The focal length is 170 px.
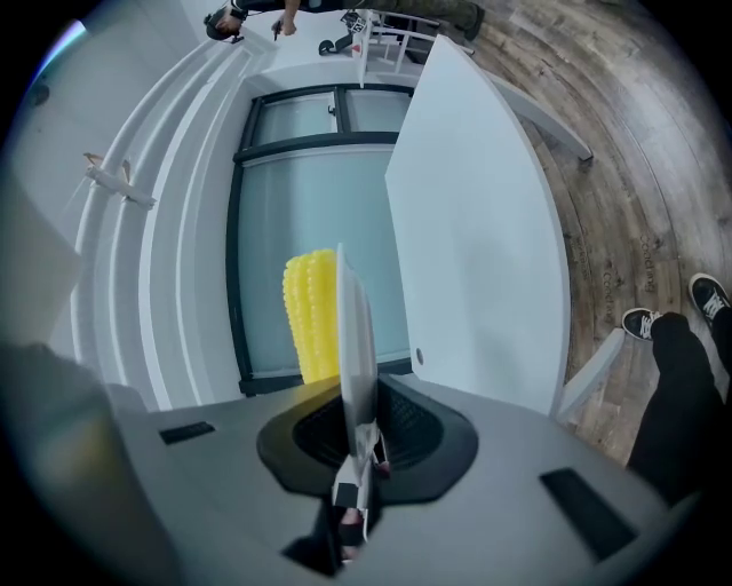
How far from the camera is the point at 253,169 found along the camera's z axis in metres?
1.006

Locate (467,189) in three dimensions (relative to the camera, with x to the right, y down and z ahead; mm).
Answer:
(170, -177, 250)

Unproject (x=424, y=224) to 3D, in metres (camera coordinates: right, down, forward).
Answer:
(0.150, -0.179, 0.435)

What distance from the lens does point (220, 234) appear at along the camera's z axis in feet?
2.743

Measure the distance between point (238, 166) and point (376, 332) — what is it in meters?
1.577

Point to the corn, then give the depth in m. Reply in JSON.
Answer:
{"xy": [310, 314], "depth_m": 0.103}

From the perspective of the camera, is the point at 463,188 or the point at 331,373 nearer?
the point at 331,373

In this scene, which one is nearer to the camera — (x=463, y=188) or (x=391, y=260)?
(x=463, y=188)

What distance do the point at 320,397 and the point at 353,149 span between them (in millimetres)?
1512

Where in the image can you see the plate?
(350, 333)

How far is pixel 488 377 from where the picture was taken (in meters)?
0.258

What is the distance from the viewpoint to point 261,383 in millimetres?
856

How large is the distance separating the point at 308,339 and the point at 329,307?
2.5 centimetres

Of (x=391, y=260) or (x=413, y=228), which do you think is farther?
(x=391, y=260)

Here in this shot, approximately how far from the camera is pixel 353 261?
1052 millimetres

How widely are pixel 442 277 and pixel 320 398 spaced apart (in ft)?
1.275

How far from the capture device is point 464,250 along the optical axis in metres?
0.296

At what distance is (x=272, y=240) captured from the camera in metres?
1.004

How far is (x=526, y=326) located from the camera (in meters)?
0.181
